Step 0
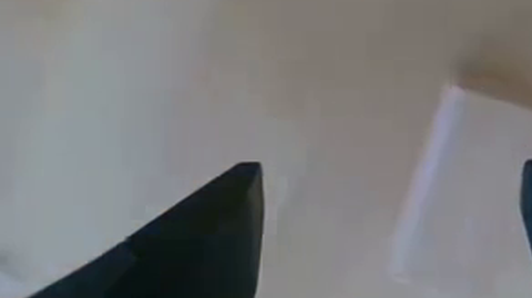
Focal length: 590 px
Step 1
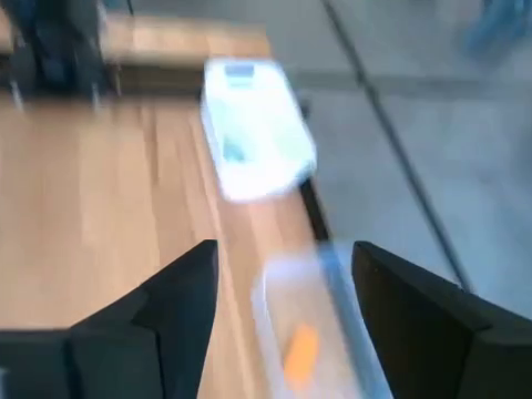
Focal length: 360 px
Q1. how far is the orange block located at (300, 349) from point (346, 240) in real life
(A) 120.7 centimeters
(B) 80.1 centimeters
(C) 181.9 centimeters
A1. A

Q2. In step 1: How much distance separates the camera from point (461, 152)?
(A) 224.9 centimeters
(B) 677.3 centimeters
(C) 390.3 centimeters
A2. A

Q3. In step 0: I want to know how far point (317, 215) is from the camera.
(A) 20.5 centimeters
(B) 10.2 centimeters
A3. A

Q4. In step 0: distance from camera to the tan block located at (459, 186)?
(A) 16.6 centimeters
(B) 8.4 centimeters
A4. A

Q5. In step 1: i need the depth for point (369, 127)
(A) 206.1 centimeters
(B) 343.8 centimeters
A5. A

